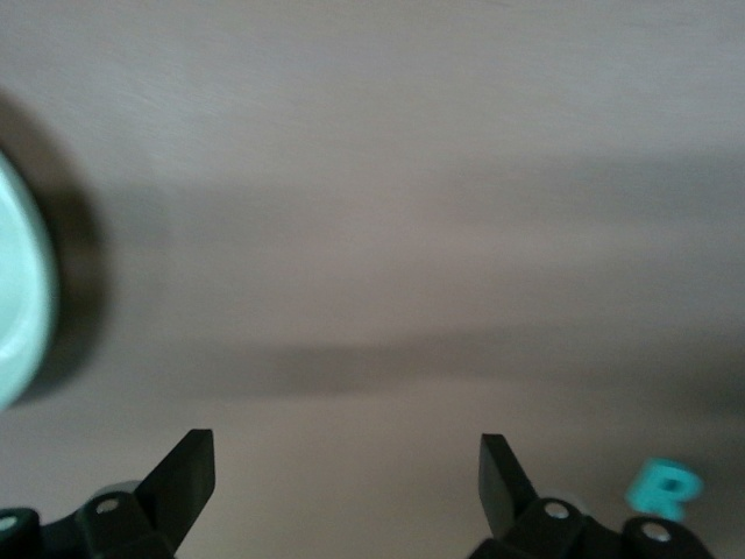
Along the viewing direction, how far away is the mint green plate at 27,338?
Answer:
24.7 cm.
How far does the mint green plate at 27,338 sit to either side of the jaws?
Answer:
Left by 18.3 cm.
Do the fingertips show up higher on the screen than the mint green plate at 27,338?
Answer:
No.
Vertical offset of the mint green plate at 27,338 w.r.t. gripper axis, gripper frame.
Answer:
Up by 2.5 cm.
